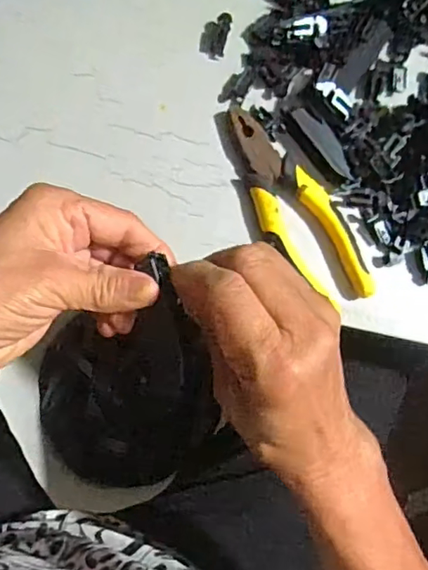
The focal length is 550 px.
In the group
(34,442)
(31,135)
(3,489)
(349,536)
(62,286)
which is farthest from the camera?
(34,442)

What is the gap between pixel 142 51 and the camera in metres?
0.401

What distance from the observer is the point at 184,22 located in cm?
40.6

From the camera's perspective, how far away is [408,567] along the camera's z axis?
27.9cm

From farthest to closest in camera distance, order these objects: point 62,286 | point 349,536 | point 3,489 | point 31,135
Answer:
point 3,489, point 31,135, point 349,536, point 62,286

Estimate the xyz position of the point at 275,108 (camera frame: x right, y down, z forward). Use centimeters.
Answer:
(4.4, -12.7, 39.5)

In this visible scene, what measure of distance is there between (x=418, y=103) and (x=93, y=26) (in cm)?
24.1

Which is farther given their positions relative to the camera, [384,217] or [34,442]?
[34,442]

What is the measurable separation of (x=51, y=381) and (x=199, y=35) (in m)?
0.601

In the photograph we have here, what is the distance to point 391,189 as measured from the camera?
385mm

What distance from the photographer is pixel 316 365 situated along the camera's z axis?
0.226m

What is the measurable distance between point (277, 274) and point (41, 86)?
0.812ft

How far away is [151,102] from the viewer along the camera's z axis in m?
0.395

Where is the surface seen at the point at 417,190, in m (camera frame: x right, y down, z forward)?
(0.140, -0.065, 0.382)

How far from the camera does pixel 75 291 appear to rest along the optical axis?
24.8 cm

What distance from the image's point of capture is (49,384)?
33.14 inches

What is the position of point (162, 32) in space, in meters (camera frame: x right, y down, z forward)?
(-0.038, -0.187, 0.404)

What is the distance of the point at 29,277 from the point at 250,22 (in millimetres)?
275

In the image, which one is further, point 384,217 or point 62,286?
point 384,217

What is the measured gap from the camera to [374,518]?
274mm

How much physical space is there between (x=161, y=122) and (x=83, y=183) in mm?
72
